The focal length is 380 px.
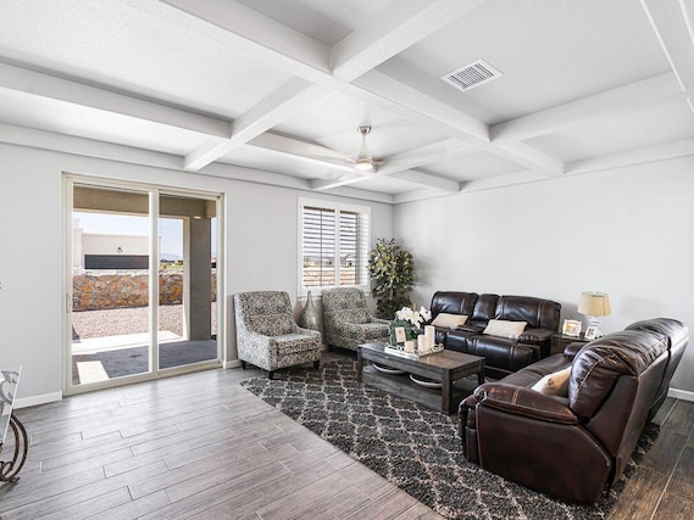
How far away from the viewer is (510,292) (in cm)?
562

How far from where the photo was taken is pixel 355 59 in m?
2.14

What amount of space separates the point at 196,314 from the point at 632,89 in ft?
17.3

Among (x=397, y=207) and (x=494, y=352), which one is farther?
(x=397, y=207)

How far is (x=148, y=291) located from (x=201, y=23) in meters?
3.61

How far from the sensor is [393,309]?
680 centimetres

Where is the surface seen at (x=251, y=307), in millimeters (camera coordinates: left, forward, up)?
(1297, 5056, -645)

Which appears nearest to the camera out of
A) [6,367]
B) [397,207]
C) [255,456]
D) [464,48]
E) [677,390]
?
[464,48]

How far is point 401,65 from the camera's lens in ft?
8.46

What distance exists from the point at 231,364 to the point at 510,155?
4284mm

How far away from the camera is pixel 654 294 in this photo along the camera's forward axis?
14.3 ft

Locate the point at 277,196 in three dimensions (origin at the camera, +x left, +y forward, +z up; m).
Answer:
(1.05, 5.60, 0.95)

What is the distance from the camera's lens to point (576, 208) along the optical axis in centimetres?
498

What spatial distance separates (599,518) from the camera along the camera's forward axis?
7.07ft

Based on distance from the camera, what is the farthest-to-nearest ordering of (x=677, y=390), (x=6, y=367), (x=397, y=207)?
(x=397, y=207), (x=677, y=390), (x=6, y=367)

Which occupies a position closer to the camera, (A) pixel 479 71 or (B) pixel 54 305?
(A) pixel 479 71

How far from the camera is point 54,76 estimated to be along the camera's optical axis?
2574 millimetres

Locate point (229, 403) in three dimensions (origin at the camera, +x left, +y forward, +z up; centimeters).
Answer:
(119, 377, -146)

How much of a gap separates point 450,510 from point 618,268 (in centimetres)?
384

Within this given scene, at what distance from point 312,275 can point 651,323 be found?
4251mm

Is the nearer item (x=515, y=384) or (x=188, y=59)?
(x=188, y=59)

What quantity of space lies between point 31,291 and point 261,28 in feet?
11.6

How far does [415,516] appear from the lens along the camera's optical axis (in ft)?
7.03
